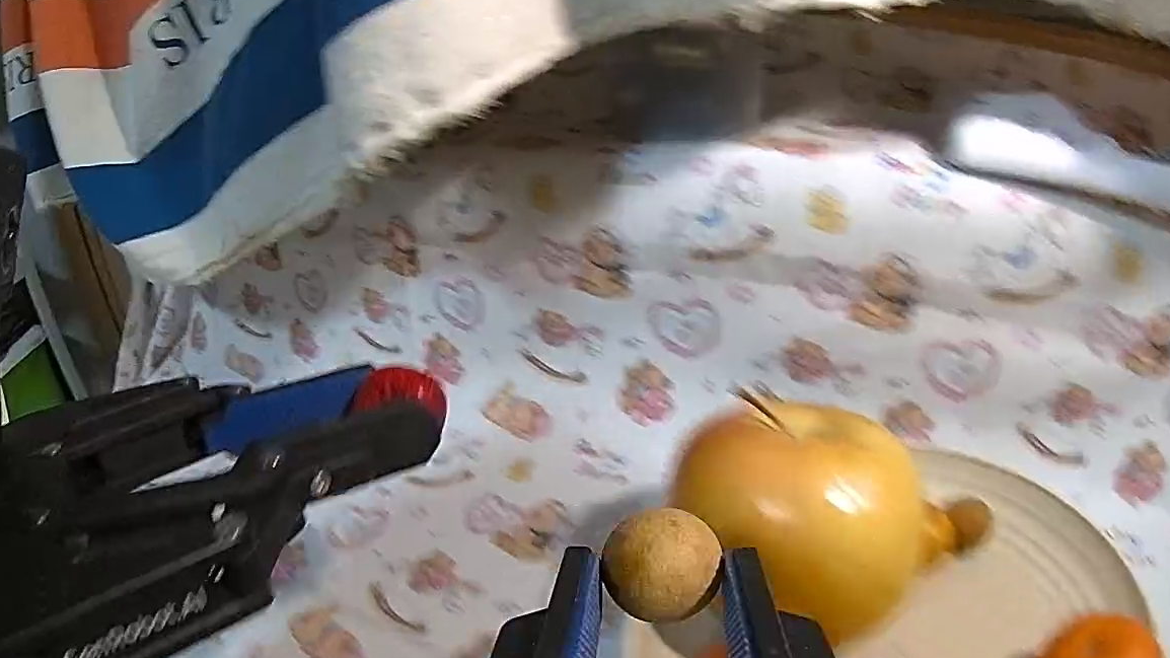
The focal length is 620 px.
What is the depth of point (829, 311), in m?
0.268
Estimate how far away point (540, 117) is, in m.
0.359
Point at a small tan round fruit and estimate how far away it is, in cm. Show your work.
Pixel: (663, 555)
Edges: (601, 565), (720, 565)
Size in the image = 720 - 601 = 119 px
True size ≈ 2.3 cm
Distance = focal length · true size / size in the image = 620 · 2.3 / 119 = 12.0 cm
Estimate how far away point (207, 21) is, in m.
0.240
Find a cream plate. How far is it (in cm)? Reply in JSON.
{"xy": [956, 647], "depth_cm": 19.9}
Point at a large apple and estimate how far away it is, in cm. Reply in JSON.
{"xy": [793, 482], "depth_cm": 17.8}
